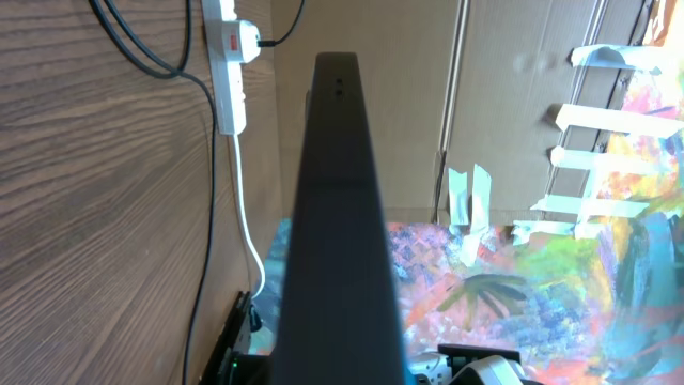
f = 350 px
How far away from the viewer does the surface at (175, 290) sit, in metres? 0.382 metres.
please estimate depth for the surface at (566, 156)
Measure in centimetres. 92.6 centimetres.
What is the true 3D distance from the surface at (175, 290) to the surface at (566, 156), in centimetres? 97.9 centimetres.
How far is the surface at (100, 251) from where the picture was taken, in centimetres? 26.4 centimetres.
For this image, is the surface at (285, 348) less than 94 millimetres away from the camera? Yes.
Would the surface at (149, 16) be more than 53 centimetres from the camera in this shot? No.
